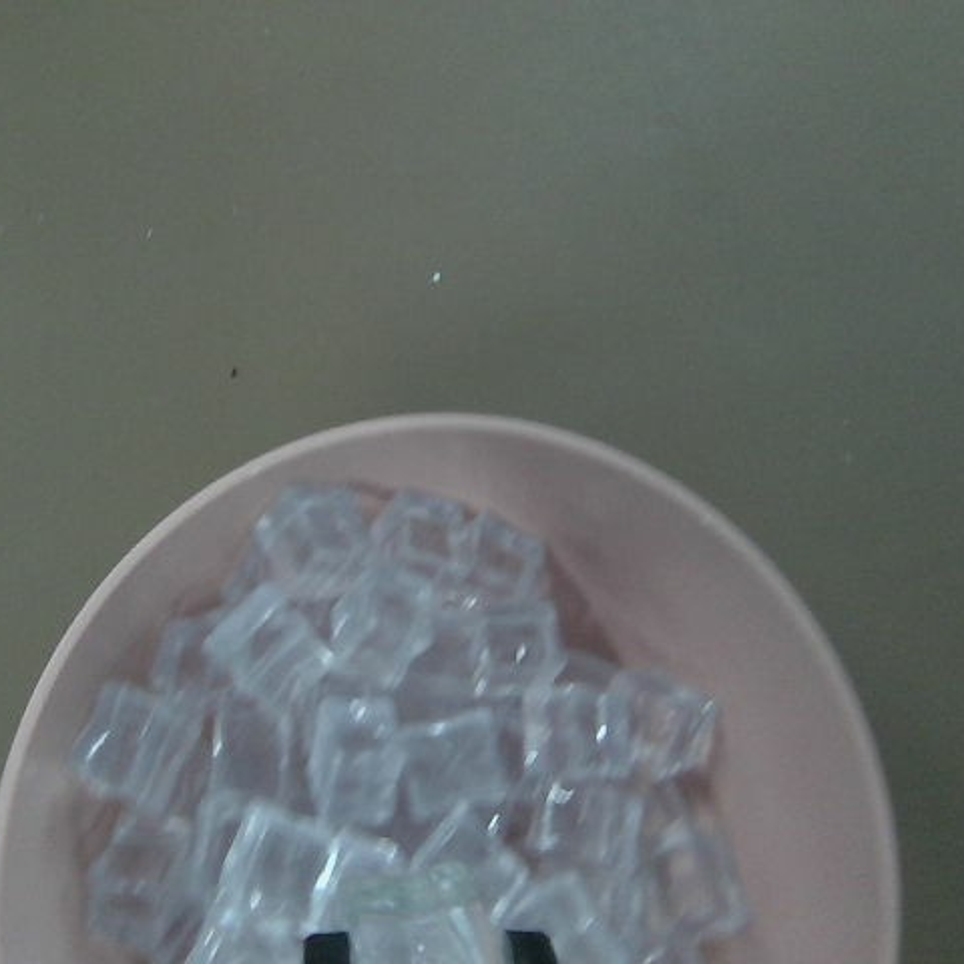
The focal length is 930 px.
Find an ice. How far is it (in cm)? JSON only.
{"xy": [354, 758], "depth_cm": 23.7}
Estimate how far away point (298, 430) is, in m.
0.330
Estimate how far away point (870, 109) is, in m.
0.360
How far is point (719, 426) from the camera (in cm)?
33.0
